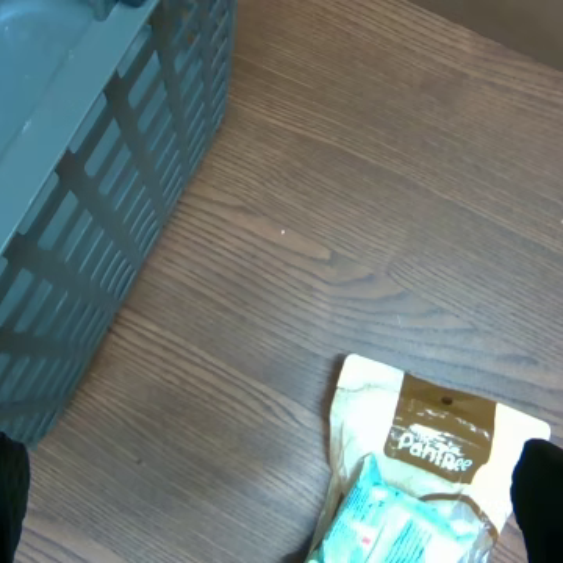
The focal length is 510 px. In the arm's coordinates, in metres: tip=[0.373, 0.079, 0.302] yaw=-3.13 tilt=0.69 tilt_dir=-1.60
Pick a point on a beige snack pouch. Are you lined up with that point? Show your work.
Beige snack pouch: pixel (441, 437)
Spot straight below the gripper: (249, 416)
Error right in the image ≈ 0.135 m
Error up in the image ≈ -0.013 m
Image right, in the arm's axes = (cos(yaw), sin(yaw)) = (cos(-3.13), sin(-3.13)) = (-1.000, -0.012)
Image up, in the arm's axes = (-sin(yaw), cos(yaw)) = (0.012, -1.000)
Move = error right × image right + error up × image up = 0.135 × (-1.000, -0.012) + (-0.013) × (0.012, -1.000) = (-0.135, 0.011) m
Goal = tip + move = (0.373, 0.079) + (-0.135, 0.011) = (0.238, 0.090) m
Distance to move = √((-0.135)² + 0.011²) = 0.135 m
Lined up (within 0.02 m)? 0.135 ≥ 0.02, so no
